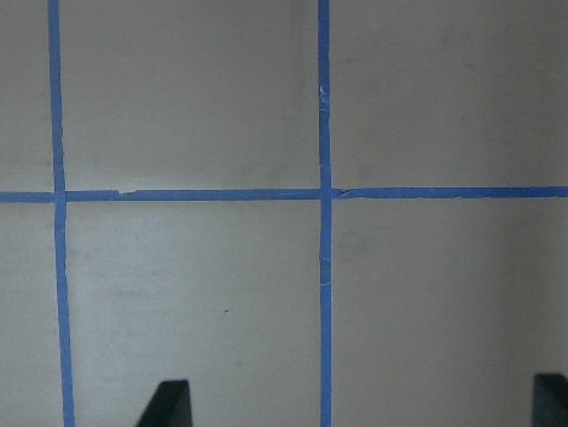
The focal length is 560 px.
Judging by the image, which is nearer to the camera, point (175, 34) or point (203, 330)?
point (175, 34)

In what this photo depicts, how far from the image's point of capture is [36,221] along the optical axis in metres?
0.536

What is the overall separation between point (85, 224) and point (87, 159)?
0.199 ft

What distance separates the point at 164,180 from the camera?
524mm

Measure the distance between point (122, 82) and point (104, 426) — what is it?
1.069 ft

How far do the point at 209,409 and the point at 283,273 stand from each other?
149 millimetres

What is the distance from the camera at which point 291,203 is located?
518mm

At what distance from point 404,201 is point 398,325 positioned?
0.385ft

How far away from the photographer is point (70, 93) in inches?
20.43

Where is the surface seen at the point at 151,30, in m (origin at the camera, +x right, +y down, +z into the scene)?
(-0.119, -0.164, 0.506)

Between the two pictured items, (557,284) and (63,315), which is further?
(63,315)

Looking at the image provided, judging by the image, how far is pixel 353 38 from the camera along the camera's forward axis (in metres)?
0.495

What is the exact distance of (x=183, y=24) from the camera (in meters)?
0.504

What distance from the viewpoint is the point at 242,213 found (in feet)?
1.715

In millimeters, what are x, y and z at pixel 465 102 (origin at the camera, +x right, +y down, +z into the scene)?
(164, -100, 496)

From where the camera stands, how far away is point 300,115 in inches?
19.98

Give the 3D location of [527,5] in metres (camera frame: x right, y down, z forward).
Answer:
(0.217, -0.185, 0.481)

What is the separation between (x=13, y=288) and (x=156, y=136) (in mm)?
198

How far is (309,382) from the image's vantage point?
1.769 feet
